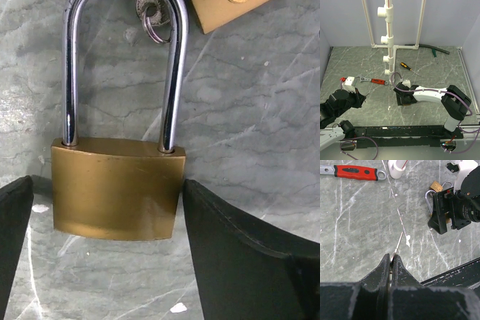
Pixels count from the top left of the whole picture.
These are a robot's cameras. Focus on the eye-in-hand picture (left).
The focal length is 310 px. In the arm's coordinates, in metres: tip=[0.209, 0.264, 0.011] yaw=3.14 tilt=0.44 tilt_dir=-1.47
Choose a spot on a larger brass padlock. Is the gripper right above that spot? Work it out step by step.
Larger brass padlock: pixel (117, 190)
Spot straight below the gripper: (106, 184)
Offset right in the image ≈ 0.006 m
Offset up in the image ≈ 0.006 m
Image right, in the arm's axes = (cos(yaw), sin(yaw)) = (cos(3.14), sin(3.14)) = (-1.000, 0.002)
Image up, in the arm's axes = (-sin(yaw), cos(yaw)) = (-0.002, -1.000)
Move = offset right × image right + offset up × image up = 0.006 × (-1.000, 0.002) + 0.006 × (-0.002, -1.000) = (-0.006, -0.006) m
New position = tip + move = (0.209, 0.264) + (-0.006, -0.006) = (0.203, 0.258) m
Length of the move = √((-0.006)² + (-0.006)²) = 0.008 m
Lined up (within 0.02 m)? 0.008 < 0.02, so yes
